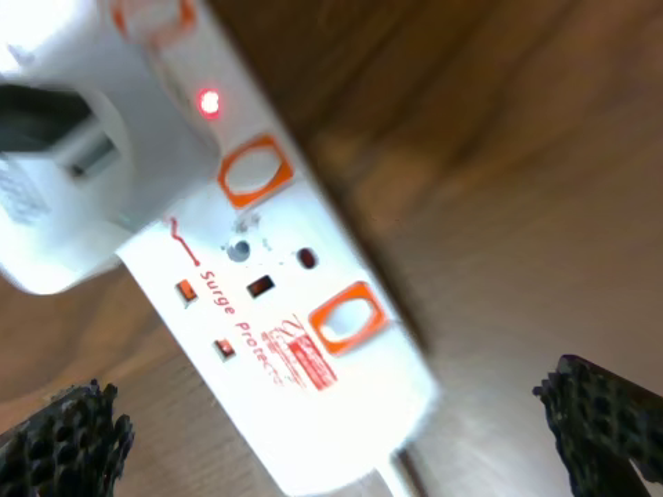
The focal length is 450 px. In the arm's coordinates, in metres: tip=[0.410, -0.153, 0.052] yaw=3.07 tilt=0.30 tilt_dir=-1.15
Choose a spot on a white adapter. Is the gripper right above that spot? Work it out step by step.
White adapter: at (28, 207)
Going straight down, the gripper lands at: (335, 336)
Offset right in the image ≈ -0.071 m
Offset up in the image ≈ 0.042 m
Image right, in the arm's axes = (cos(yaw), sin(yaw)) = (cos(3.07), sin(3.07)) = (-0.997, 0.072)
Image up, in the arm's axes = (-sin(yaw), cos(yaw)) = (-0.072, -0.997)
Move = offset right · image right + offset up · image up = -0.071 · (-0.997, 0.072) + 0.042 · (-0.072, -0.997) = (0.068, -0.047) m
Target = tip + move = (0.410, -0.153) + (0.068, -0.047) = (0.478, -0.200) m
Distance to move = √(0.068² + (-0.047)²) = 0.083 m
Lined up (within 0.02 m)? 0.083 ≥ 0.02, so no
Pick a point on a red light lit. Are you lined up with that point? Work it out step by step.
Red light lit: at (210, 101)
Going straight down, the gripper lands at: (335, 336)
Offset right in the image ≈ -0.038 m
Offset up in the image ≈ 0.071 m
Image right, in the arm's axes = (cos(yaw), sin(yaw)) = (cos(3.07), sin(3.07)) = (-0.997, 0.072)
Image up, in the arm's axes = (-sin(yaw), cos(yaw)) = (-0.072, -0.997)
Move = offset right · image right + offset up · image up = -0.038 · (-0.997, 0.072) + 0.071 · (-0.072, -0.997) = (0.033, -0.074) m
Target = tip + move = (0.410, -0.153) + (0.033, -0.074) = (0.443, -0.227) m
Distance to move = √(0.033² + (-0.074)²) = 0.081 m
Lined up (within 0.02 m)? 0.081 ≥ 0.02, so no
